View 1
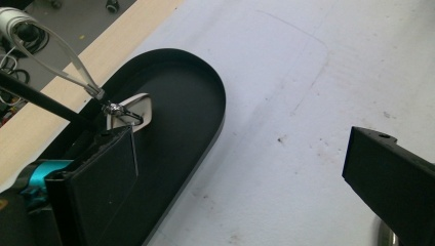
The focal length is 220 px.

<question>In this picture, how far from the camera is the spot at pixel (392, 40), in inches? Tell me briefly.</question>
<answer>12.8 inches or so.</answer>
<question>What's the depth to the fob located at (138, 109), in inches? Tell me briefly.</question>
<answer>10.3 inches, roughly.</answer>
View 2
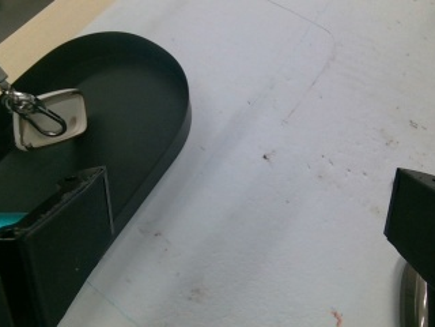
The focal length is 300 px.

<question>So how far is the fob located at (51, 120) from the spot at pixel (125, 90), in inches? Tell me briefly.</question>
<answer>Approximately 3.3 inches.</answer>
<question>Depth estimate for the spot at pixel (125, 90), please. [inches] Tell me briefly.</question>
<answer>11.5 inches from the camera.</answer>
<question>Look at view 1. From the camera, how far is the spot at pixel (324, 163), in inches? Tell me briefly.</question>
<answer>10.6 inches.</answer>
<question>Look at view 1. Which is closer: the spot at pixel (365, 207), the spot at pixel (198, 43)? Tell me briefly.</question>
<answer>Closer: the spot at pixel (365, 207)</answer>
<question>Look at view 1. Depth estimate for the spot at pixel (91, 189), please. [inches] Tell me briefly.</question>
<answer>Approximately 2.5 inches.</answer>
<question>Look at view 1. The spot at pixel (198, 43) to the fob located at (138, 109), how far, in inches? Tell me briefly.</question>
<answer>Somewhere around 5.5 inches.</answer>
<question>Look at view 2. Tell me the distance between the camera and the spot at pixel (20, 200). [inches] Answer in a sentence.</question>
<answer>The depth is 9.9 inches.</answer>
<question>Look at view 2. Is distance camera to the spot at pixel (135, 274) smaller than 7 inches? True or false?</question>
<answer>false</answer>
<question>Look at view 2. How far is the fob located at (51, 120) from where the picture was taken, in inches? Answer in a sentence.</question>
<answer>It's about 9.0 inches away.</answer>
